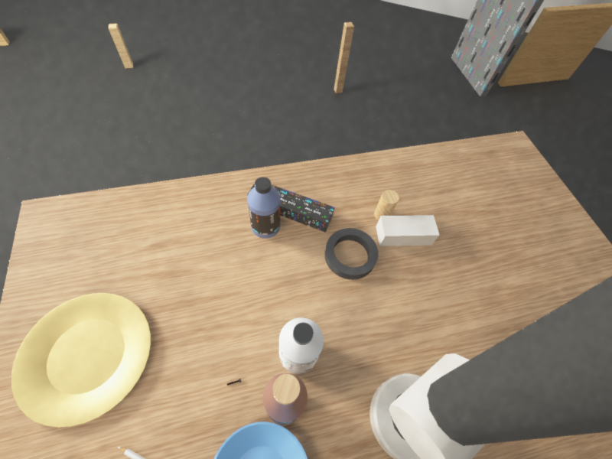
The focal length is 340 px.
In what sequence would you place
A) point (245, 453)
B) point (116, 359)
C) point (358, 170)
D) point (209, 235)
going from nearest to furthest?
point (245, 453)
point (116, 359)
point (209, 235)
point (358, 170)

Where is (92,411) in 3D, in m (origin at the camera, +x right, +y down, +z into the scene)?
(-0.340, 0.289, 0.545)

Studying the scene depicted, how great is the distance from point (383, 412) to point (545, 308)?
41.4 centimetres

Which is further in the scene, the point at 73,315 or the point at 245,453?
the point at 73,315

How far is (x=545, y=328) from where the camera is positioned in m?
0.224

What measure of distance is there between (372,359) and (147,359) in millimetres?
395

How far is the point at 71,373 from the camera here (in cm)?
57.9

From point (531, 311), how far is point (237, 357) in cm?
58.7

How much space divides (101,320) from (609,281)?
71.0 centimetres

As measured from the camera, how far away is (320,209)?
744mm

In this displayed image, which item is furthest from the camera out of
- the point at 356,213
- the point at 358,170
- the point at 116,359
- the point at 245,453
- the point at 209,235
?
the point at 358,170

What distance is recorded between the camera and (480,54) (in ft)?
6.745

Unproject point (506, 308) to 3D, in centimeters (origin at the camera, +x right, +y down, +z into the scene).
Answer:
(40.5, 16.0, 69.3)

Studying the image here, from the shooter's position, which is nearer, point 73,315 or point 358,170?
point 73,315

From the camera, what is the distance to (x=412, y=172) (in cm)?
86.7

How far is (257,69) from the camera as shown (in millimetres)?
2114

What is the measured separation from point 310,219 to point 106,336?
1.448ft

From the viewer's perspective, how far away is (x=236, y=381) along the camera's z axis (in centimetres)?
58.8

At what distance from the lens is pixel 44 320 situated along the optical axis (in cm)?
61.1

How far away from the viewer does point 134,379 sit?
22.47 inches

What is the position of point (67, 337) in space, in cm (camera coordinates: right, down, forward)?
(-42.3, 19.2, 60.8)

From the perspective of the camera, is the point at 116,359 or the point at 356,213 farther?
the point at 356,213

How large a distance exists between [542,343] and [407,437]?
1.014ft
